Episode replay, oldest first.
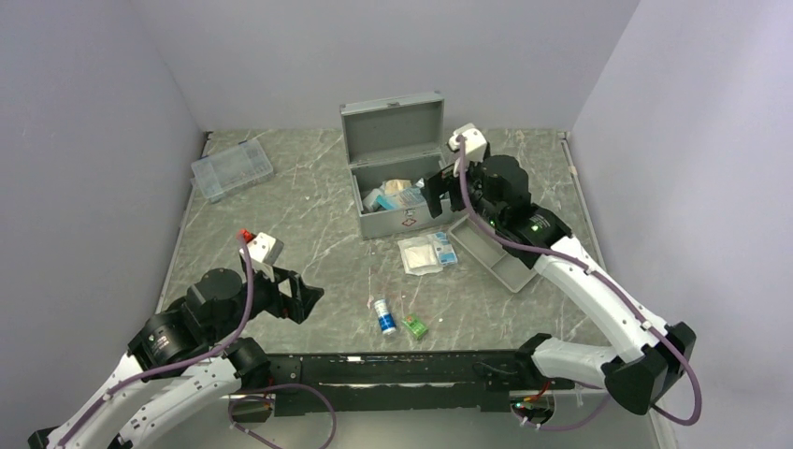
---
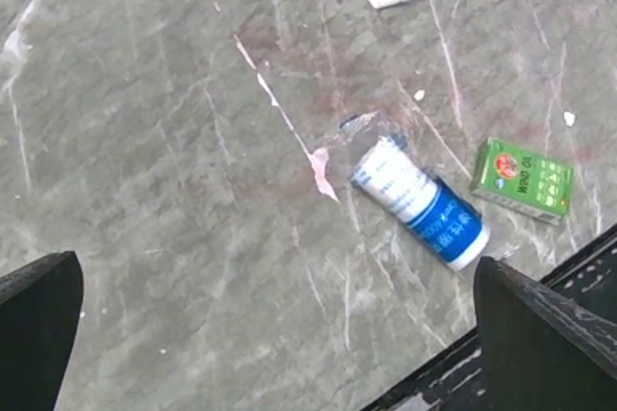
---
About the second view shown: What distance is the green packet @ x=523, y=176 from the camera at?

408 millimetres

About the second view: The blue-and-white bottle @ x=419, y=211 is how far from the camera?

376 millimetres

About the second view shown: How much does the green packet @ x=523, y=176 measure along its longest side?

61 millimetres

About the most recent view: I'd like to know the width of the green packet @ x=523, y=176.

38 millimetres

